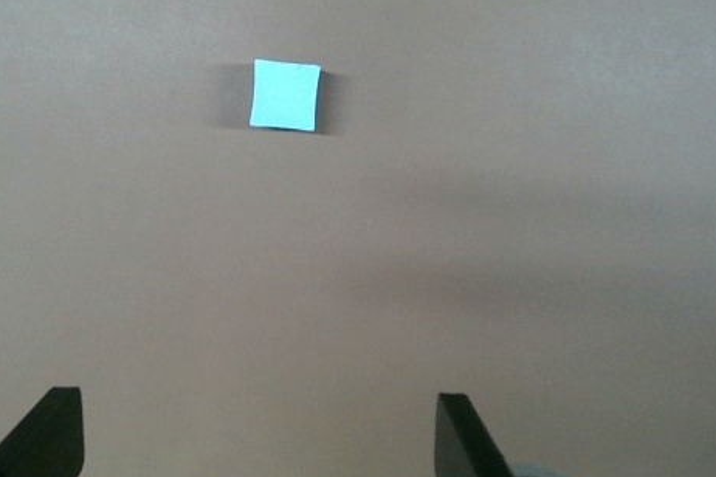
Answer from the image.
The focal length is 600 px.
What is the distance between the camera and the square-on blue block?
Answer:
I'd estimate 55.0 cm.
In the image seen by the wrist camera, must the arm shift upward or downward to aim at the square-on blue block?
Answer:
Go up to aim at the square-on blue block.
